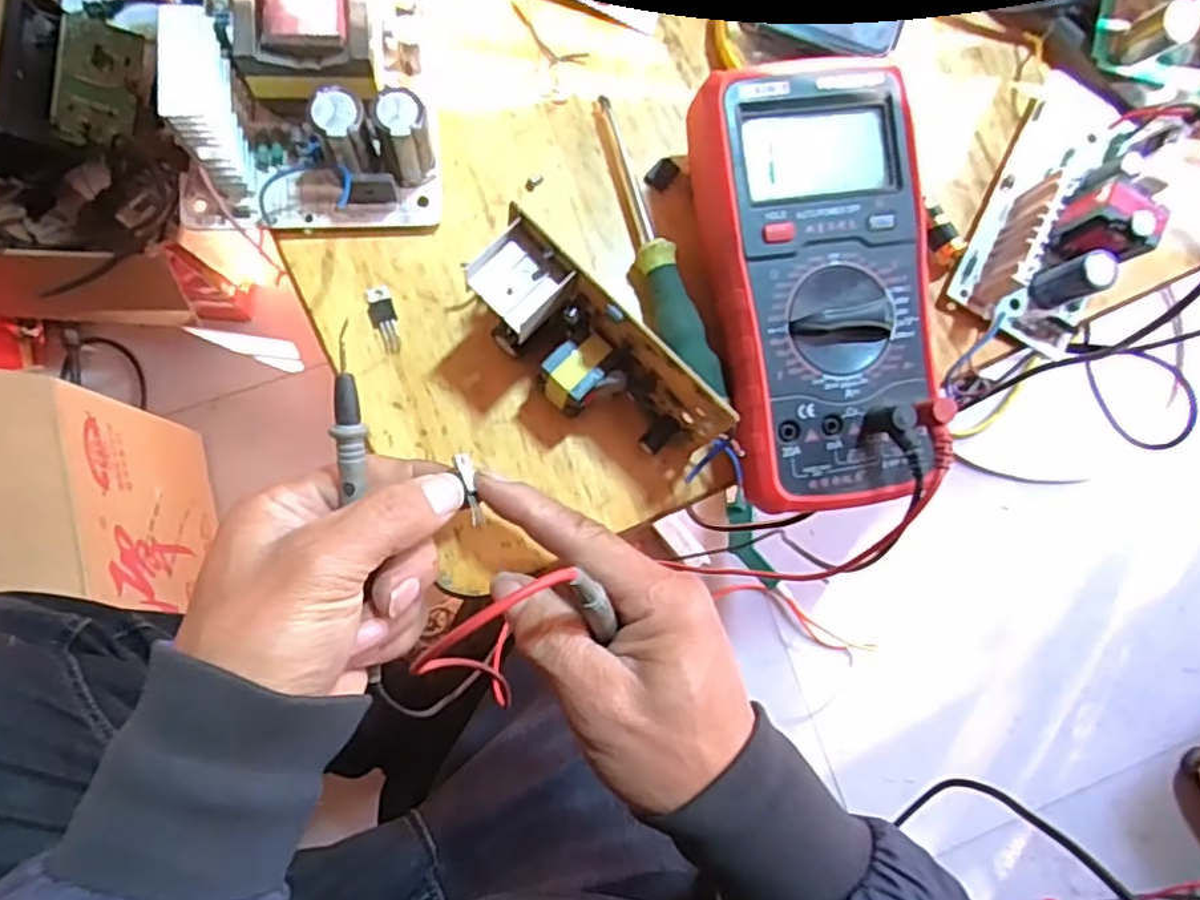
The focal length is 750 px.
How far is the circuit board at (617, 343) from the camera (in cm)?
31.1
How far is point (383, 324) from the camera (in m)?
0.330
